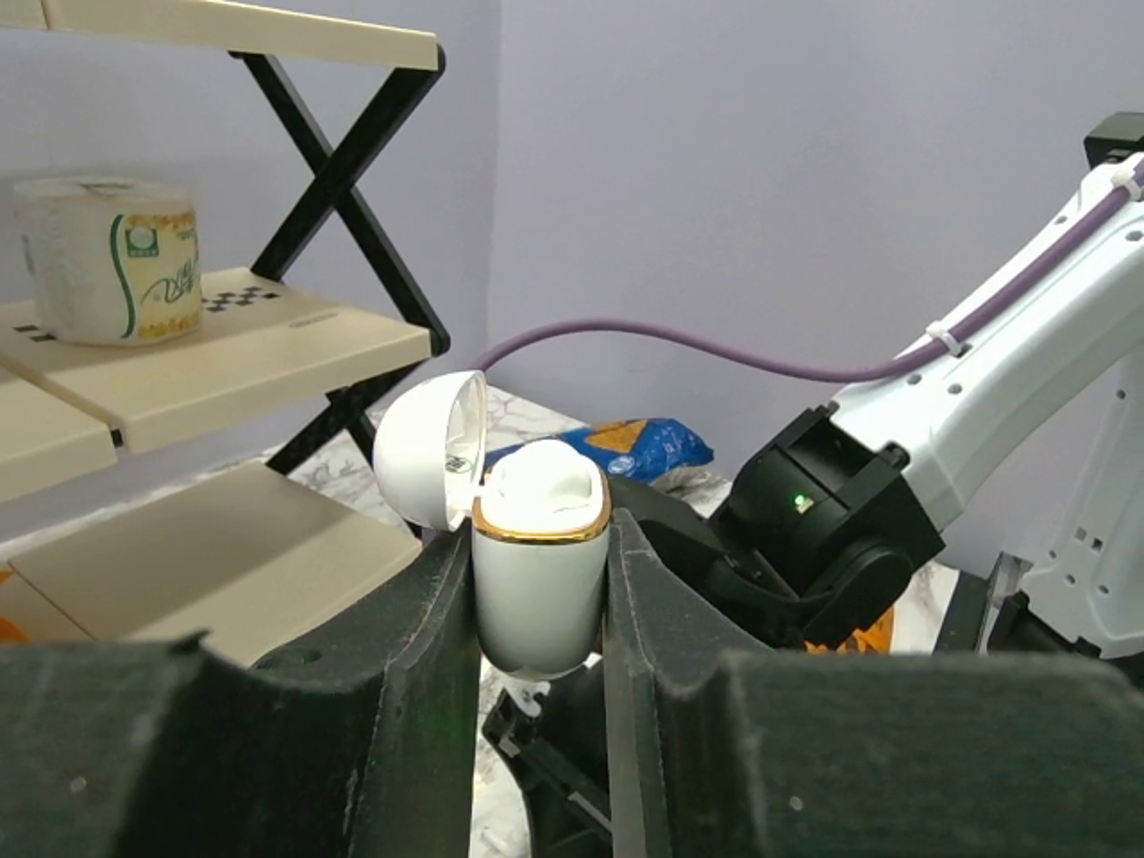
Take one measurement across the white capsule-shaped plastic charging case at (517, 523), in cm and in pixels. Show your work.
Real size: about 5.1 cm
Edge pixels: (425, 382), (594, 641)
Size in pixels = sqrt((594 - 425)^2 + (641 - 382)^2) = 309 px
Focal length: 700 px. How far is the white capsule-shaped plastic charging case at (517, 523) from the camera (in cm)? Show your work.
Distance = focal length * real size / size in pixels = 700 * 5.1 / 309 = 11.6 cm
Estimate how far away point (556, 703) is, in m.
0.344
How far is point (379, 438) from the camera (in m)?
0.110
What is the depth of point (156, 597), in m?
0.543
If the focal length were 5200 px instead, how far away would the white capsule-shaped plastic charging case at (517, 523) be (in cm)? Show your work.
Distance = focal length * real size / size in pixels = 5200 * 5.1 / 309 = 85.8 cm
